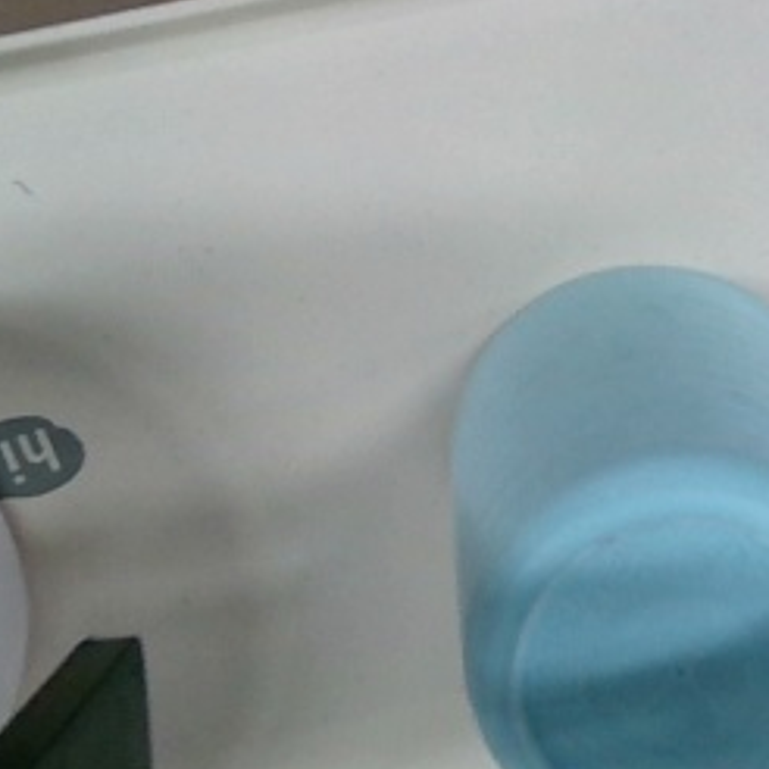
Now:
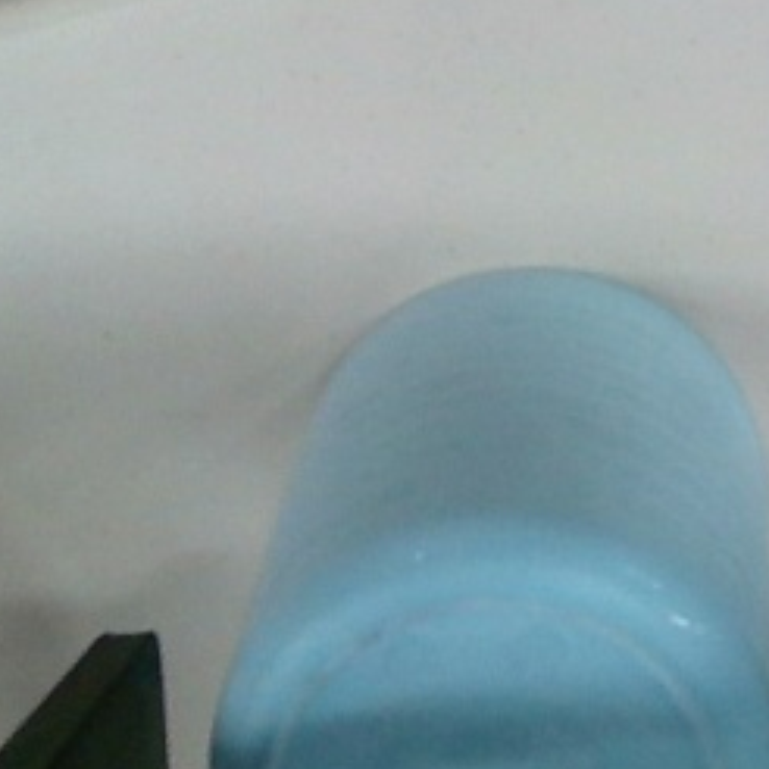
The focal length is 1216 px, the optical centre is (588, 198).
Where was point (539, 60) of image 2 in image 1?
[679, 97]
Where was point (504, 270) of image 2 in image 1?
[637, 267]
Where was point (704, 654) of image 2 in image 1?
out of view
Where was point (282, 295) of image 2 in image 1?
[452, 276]
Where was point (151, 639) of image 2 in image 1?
on the gripper
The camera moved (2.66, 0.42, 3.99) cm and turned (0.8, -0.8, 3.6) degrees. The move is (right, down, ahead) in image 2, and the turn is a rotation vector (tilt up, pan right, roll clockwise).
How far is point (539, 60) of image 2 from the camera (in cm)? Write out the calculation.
Same point in image 1: (679, 97)
Lens distortion: small
With the camera's turn undone = (679, 97) rotated by (-0.8, 0.8, -3.6) degrees = (690, 108)
Shift in x = 690 − 539 = 151 px
Pixels from centre = 690 − 588 = 102 px
Depth = (focal length × move right − pixels from centre × move ahead) / shift = (1216 × 2.66 − 102 × 3.99) / 151 = (3234.56 − 406.98) / 151 = 2827.58 / 151 = 18.7 cm
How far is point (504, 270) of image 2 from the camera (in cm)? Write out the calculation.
Same point in image 1: (637, 267)
Lens distortion: small
With the camera's turn undone = (637, 267) rotated by (-0.8, 0.8, -3.6) degrees = (659, 280)
Shift in x = 659 − 504 = 155 px
Pixels from centre = 659 − 588 = 71 px
Depth = (focal length × move right − pixels from centre × move ahead) / shift = (1216 × 2.66 − 71 × 3.99) / 155 = (3234.56 − 283.29) / 155 = 2951.27 / 155 = 19.0 cm
